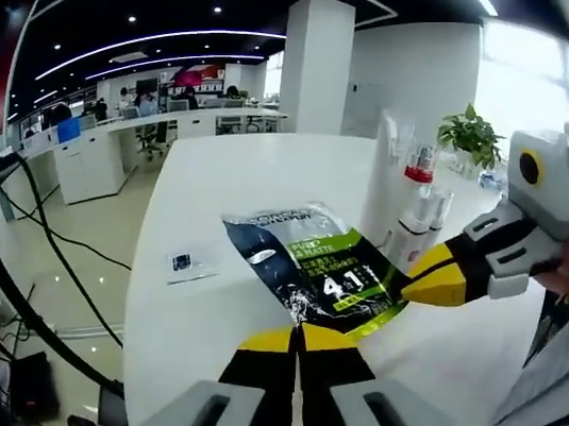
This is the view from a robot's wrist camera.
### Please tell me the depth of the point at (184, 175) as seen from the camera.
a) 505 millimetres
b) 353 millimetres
a

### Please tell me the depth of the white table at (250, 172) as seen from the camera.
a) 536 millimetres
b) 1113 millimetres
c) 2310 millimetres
a

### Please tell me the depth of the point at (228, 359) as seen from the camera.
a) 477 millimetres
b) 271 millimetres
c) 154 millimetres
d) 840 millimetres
c

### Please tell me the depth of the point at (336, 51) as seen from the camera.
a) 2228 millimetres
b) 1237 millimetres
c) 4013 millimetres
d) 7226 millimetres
a

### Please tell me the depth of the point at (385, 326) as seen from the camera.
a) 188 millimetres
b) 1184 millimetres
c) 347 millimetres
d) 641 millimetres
a

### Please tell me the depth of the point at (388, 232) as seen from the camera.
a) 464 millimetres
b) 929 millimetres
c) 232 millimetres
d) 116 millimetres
c

